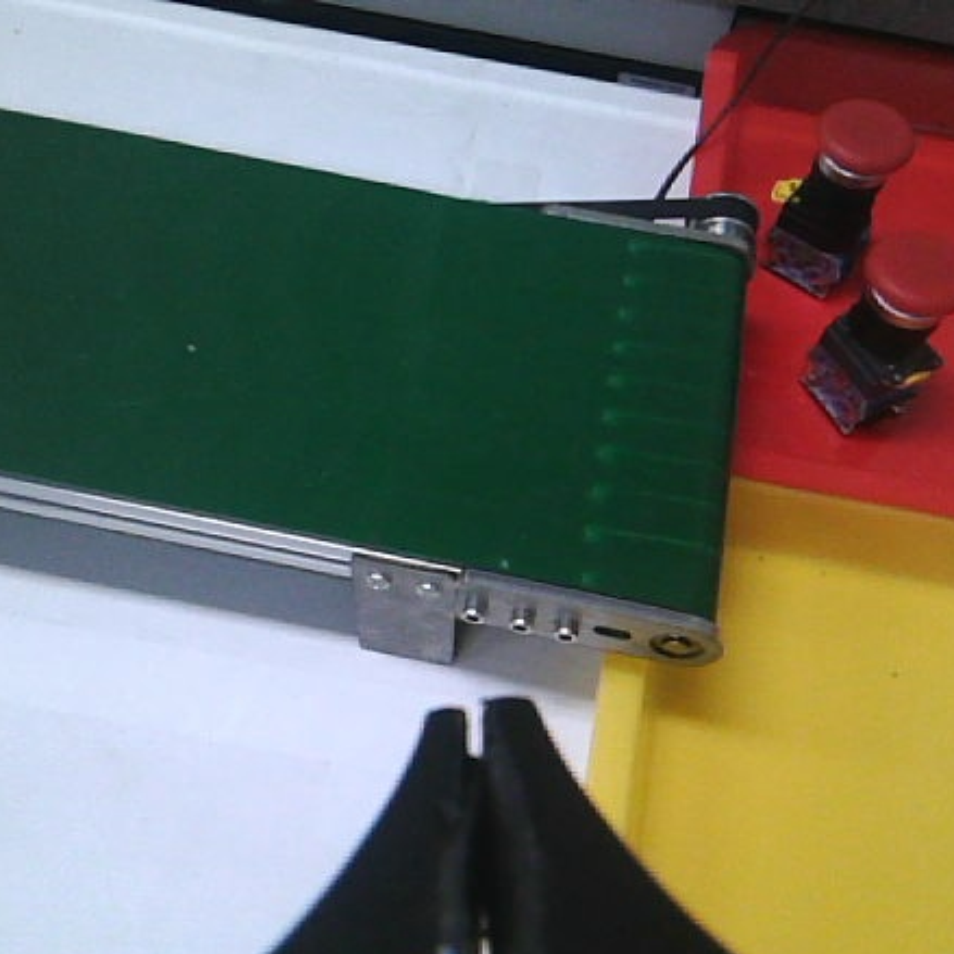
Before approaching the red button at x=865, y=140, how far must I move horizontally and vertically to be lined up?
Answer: right: 14.5 cm / up: 5.4 cm
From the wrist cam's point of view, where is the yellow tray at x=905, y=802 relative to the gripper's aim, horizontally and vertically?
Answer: right: 14.0 cm / down: 15.0 cm
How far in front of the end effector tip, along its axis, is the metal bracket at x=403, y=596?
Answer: 20.4 cm
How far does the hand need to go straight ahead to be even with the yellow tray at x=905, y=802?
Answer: 20.3 cm
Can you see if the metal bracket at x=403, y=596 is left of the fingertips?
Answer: yes
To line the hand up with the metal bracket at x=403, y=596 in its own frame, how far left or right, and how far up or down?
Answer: left: 2.6 cm / down: 7.6 cm
